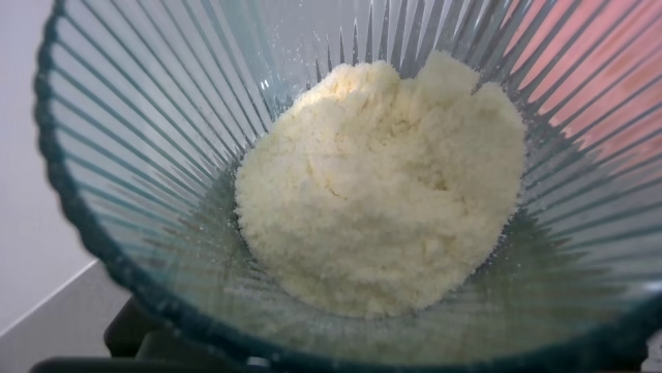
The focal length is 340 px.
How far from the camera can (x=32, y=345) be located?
555 millimetres

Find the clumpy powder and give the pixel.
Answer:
(383, 187)

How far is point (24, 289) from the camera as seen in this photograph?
50.6cm

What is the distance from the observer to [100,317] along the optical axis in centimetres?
45.2

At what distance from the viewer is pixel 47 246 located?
0.421 m

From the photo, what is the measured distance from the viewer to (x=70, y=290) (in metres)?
0.520

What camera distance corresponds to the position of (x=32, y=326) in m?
0.571

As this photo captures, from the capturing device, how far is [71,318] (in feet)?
1.636
